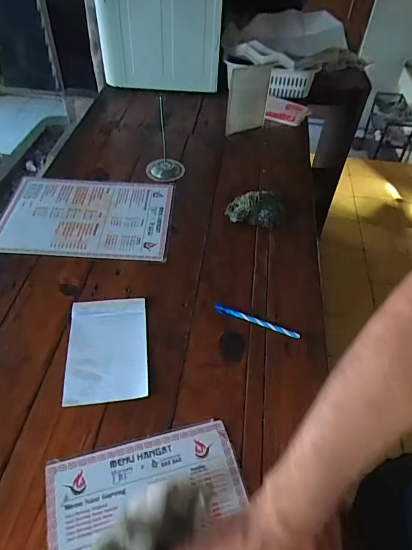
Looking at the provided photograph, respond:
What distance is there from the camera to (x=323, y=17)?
3.478 feet

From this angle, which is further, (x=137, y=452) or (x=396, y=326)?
(x=137, y=452)

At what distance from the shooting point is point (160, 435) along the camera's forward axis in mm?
478

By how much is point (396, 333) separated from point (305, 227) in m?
0.446

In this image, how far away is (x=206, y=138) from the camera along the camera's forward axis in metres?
1.095

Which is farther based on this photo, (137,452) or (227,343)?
(227,343)

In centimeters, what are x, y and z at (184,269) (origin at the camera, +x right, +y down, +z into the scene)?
(-3.7, -0.8, 67.8)

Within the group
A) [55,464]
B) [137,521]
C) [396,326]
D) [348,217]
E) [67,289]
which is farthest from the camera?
[348,217]

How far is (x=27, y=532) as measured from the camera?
410 mm

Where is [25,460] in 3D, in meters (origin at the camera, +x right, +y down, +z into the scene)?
(-0.205, 0.209, 0.456)

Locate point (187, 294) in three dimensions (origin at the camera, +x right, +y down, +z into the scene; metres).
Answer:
(-0.029, 0.030, 0.635)

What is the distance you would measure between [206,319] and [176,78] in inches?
30.44

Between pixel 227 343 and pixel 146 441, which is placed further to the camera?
pixel 227 343

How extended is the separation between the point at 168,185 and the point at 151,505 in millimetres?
587

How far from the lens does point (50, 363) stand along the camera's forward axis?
0.546 metres

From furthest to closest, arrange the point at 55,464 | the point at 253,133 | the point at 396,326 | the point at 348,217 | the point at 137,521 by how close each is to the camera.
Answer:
the point at 348,217, the point at 253,133, the point at 55,464, the point at 137,521, the point at 396,326

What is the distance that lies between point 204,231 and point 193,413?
0.348 metres

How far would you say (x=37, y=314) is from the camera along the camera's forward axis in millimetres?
593

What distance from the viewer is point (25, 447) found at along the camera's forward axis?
46.4 centimetres

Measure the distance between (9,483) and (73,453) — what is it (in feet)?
0.232

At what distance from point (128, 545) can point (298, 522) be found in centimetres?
15.7

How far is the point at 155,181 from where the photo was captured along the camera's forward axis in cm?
82.8

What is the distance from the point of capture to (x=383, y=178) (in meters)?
2.440
